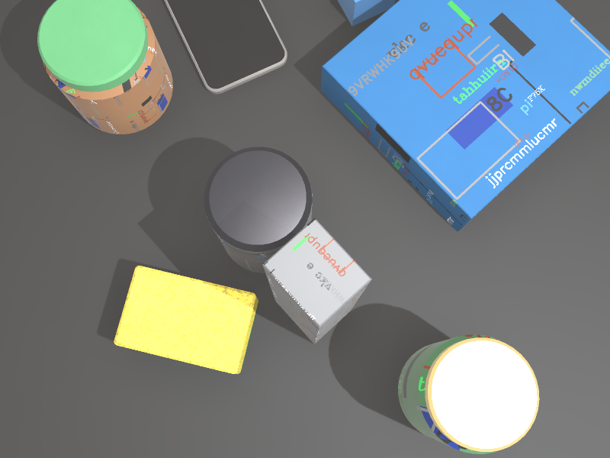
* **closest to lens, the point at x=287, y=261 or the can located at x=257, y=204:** the point at x=287, y=261
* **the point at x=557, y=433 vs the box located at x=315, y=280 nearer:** the box located at x=315, y=280
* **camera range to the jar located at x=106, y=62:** 20.5 inches
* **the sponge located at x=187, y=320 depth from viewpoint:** 21.5 inches
